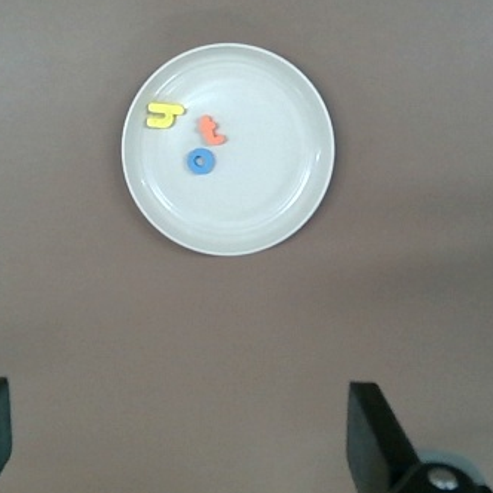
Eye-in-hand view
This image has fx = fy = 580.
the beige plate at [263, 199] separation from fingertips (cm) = 40.3
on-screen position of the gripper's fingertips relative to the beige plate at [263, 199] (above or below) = below
